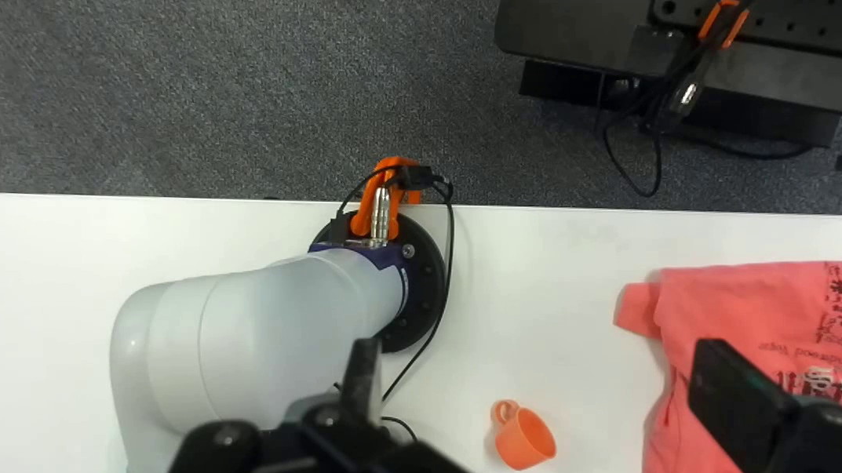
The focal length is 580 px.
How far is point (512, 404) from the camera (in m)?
0.63
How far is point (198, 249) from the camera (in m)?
0.68
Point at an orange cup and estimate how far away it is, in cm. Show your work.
Pixel: (526, 444)
Edge pixels: (507, 400), (534, 465)
Apparent size = √((534 - 507)² + (465 - 400)²) = 70 px
Actual size ≈ 7.3 cm
Distance = focal length · actual size / apparent size = 580 · 7.3 / 70 = 60.5 cm
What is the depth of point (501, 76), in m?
1.32
